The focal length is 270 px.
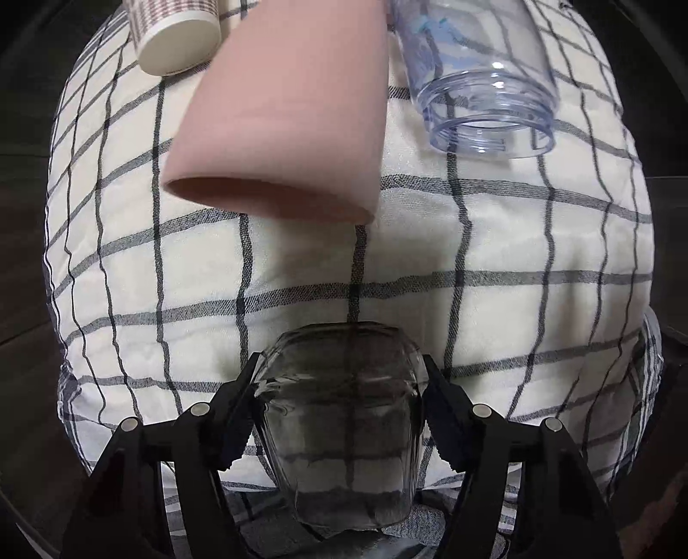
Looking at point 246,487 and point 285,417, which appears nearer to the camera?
point 285,417

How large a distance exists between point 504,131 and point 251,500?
0.353 m

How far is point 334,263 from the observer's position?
0.124 meters

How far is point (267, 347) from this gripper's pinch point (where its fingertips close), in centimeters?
4.0

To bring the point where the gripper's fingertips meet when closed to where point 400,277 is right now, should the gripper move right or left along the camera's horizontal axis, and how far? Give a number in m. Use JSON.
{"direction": "right", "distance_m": 0.029}

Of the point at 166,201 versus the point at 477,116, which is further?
the point at 166,201

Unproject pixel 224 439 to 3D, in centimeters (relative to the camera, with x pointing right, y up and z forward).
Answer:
(-3.5, -4.4, 6.4)

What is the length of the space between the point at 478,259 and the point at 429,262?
0.027 metres

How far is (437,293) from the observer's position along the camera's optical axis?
125mm

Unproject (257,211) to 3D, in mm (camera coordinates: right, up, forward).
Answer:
(-39, 37, 115)

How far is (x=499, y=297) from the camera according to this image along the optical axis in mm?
123

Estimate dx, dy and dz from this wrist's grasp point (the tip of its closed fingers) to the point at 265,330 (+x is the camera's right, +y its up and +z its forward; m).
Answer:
(-0.039, 0.014, 0.003)

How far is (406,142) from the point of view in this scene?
0.110 m

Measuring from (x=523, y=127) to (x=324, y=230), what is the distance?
0.130m

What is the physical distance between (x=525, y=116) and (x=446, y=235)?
69mm

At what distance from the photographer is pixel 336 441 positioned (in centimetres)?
7.8

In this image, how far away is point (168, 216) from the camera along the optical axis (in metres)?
0.124

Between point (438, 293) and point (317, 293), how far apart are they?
0.060m

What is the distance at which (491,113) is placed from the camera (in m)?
0.065

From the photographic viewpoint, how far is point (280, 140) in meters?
0.050

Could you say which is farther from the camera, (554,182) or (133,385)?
(133,385)

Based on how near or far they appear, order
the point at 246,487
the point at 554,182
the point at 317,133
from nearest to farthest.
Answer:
1. the point at 317,133
2. the point at 554,182
3. the point at 246,487

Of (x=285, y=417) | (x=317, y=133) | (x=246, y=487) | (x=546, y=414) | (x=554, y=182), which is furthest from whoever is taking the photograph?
(x=246, y=487)

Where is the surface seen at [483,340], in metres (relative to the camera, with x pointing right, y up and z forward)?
(0.079, -0.027, 0.129)

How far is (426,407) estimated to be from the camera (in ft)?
0.295

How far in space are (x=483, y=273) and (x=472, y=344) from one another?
0.127 ft

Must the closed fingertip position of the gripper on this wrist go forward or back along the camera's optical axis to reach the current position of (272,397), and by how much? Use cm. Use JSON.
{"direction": "back", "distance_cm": 4.9}
